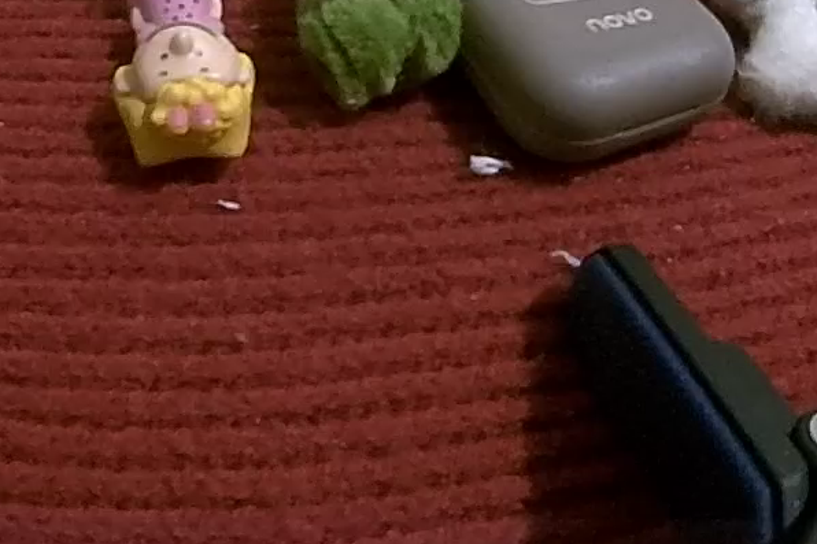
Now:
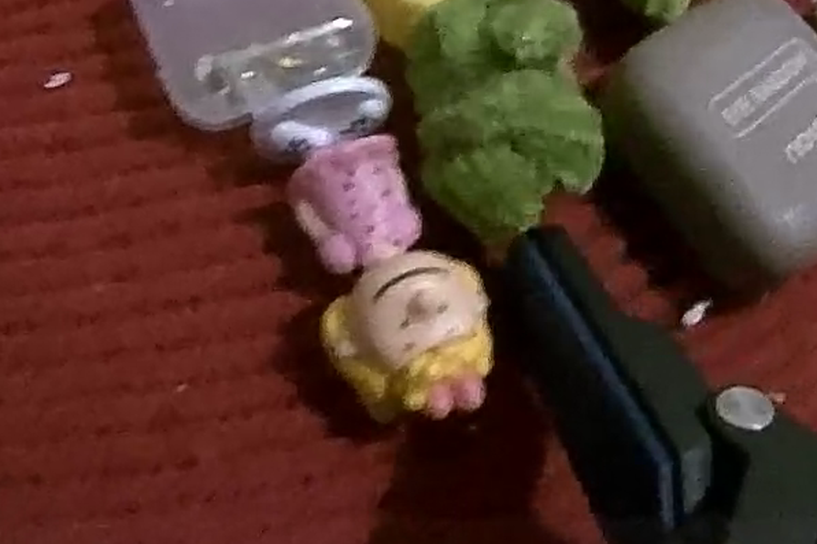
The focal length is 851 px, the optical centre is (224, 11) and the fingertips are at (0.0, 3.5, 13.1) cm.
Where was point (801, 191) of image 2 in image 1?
[601, 60]
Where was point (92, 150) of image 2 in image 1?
out of view
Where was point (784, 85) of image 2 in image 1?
out of view
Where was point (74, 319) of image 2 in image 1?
out of view
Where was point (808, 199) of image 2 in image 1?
[610, 69]
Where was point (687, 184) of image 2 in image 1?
[487, 47]
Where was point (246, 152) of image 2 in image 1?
out of view
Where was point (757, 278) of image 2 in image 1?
[553, 137]
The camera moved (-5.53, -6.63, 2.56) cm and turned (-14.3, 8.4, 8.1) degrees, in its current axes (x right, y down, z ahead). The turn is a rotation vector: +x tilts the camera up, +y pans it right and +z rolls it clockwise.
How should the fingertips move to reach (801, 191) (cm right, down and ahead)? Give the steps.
In image 1: (601, 60)
Lens distortion: too large to triangulate
Depth by eye ≈ 11.6 cm
Right of the camera ≈ 9.6 cm
Down from the camera ≈ 3.0 cm
From the fingertips = (right, down, depth) − fingertips = (9.6, 3.0, 11.6) − (0.0, 3.5, 13.1) = (9.6, -0.5, -1.5) cm
Is that point where the fingertips would close? no
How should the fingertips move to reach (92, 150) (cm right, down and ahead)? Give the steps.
In image 1: out of view, so can't triangulate
Depth by eye ≈ 14.7 cm
Right of the camera = (x − centre x) × depth ÷ focal length = (92 − 224) × 14.7 ÷ 851 = -2.3 cm
Down from the camera = (y − centre y) × depth ÷ focal length = (150 − 11) × 14.7 ÷ 851 = 2.4 cm
From the fingertips = (right, down, depth) − fingertips = (-2.3, 2.4, 14.7) − (0.0, 3.5, 13.1) = (-2.3, -1.1, 1.6) cm
Is that point where the fingertips would close? no
